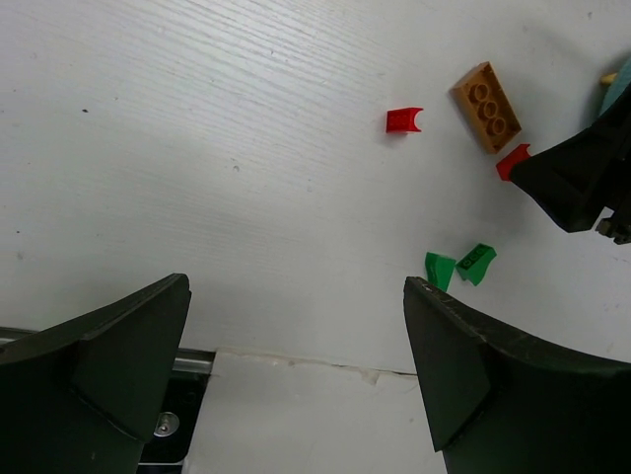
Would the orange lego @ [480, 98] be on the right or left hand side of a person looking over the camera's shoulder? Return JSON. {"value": "right"}
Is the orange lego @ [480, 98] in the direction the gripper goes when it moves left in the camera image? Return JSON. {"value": "no"}
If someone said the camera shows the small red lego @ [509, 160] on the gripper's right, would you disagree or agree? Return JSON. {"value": "agree"}
